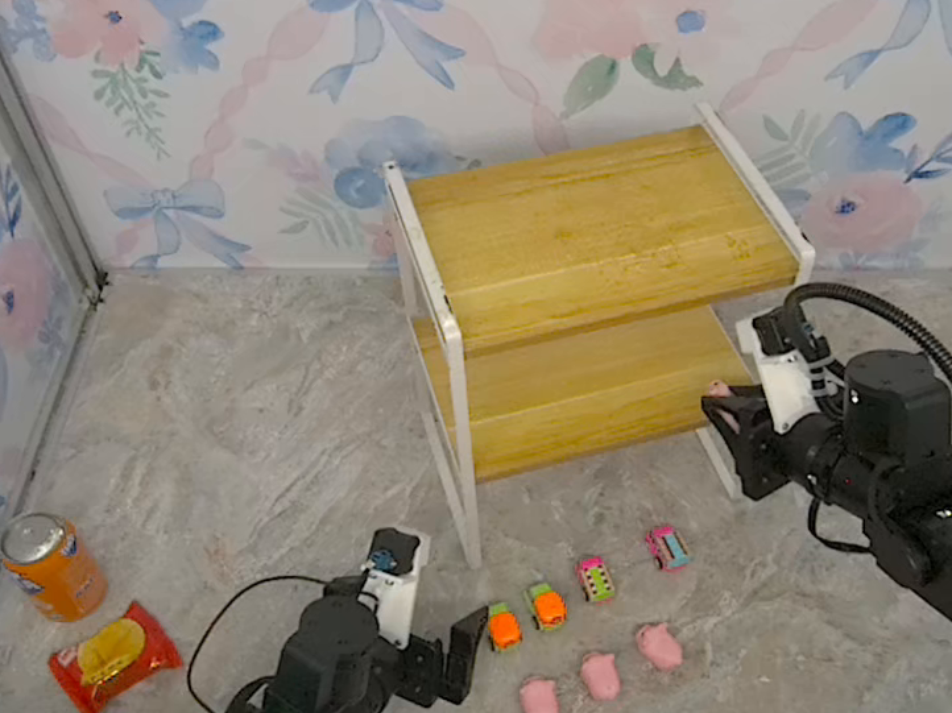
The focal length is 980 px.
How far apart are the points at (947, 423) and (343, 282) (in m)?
0.770
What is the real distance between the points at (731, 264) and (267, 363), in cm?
58.9
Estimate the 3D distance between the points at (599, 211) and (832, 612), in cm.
45.4
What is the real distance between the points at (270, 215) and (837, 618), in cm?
78.0
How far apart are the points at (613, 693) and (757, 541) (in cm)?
22.9
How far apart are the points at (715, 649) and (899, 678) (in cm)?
16.9
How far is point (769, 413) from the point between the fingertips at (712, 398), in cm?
10.6
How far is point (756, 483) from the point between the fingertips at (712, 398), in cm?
11.0
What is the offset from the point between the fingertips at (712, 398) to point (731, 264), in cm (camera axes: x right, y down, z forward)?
-0.2, -10.7, -7.6
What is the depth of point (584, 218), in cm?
81.0
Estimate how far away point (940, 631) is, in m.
0.936
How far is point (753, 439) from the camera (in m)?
0.742
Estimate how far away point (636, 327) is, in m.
0.752
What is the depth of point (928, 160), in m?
1.133
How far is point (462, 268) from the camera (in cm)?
77.4
